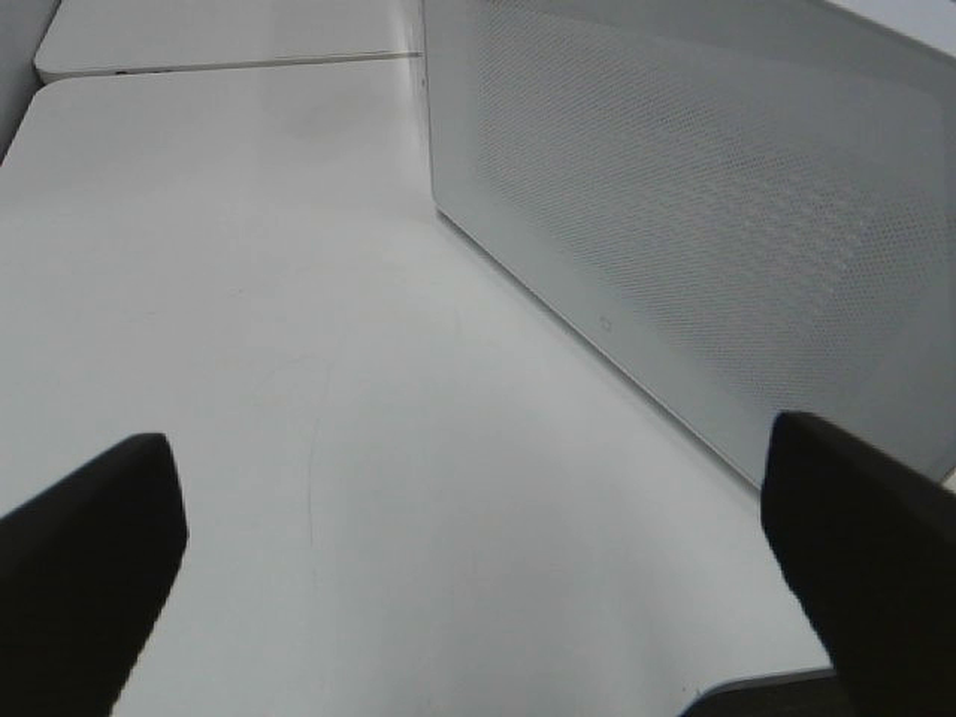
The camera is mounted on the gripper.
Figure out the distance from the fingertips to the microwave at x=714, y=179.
235 mm.
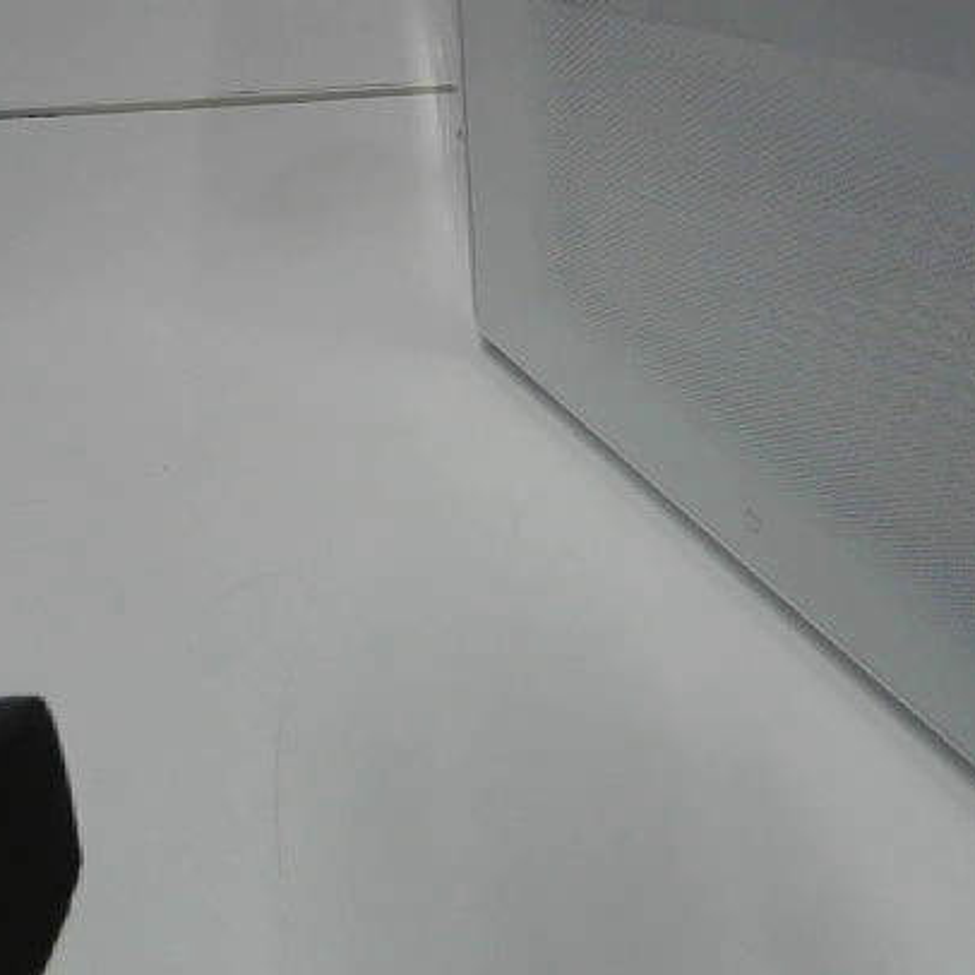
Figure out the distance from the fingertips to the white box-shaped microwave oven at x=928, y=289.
236 mm.
